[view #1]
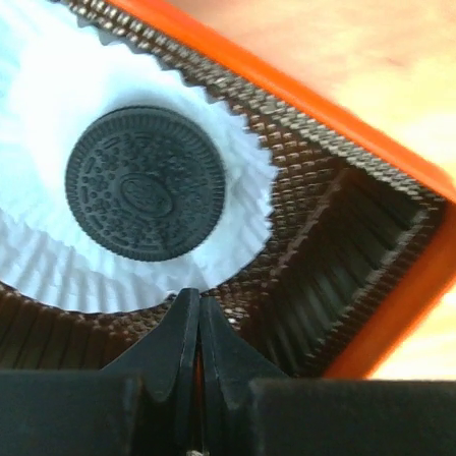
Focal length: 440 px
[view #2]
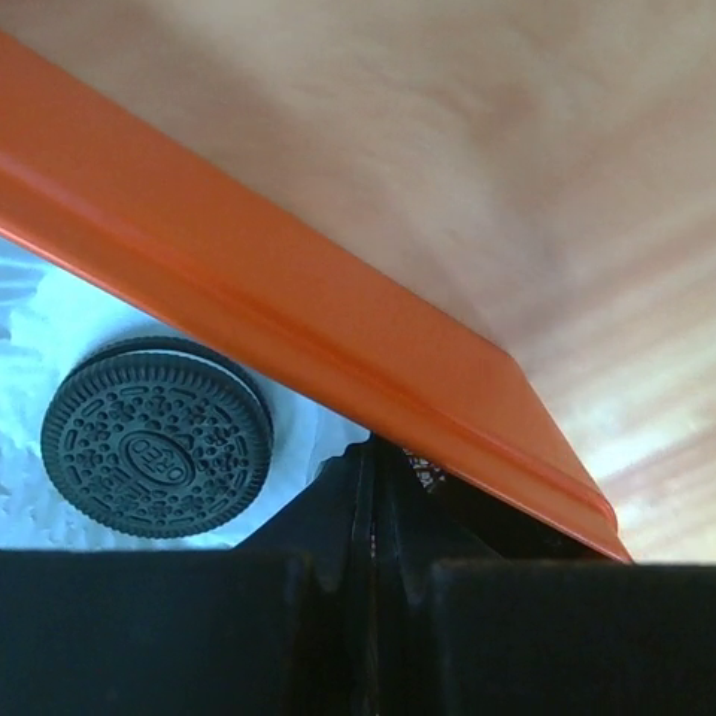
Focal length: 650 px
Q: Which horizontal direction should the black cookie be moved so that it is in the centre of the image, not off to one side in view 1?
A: Right
